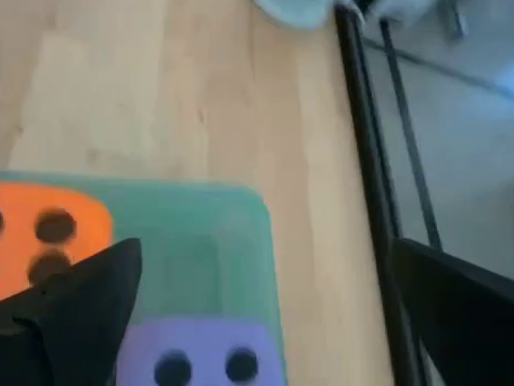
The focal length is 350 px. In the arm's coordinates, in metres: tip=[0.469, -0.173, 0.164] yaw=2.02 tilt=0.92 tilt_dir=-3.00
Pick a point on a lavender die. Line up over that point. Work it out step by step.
Lavender die: at (196, 362)
Where the gripper would land: (166, 321)
Offset right in the image ≈ -0.002 m
Offset up in the image ≈ -0.027 m
Image right, in the arm's axes = (cos(yaw), sin(yaw)) = (cos(2.02), sin(2.02)) = (-0.434, 0.901)
Image up, in the arm's axes = (-sin(yaw), cos(yaw)) = (-0.901, -0.434)
Move = offset right * image right + offset up * image up = -0.002 * (-0.434, 0.901) + (-0.027) * (-0.901, -0.434) = (0.025, 0.010) m
Target = tip + move = (0.469, -0.173) + (0.025, 0.010) = (0.494, -0.163) m
Length of the move = sqrt(0.025^2 + 0.010^2) = 0.027 m
Lined up before the move (within 0.02 m)? 0.027 >= 0.02, so no
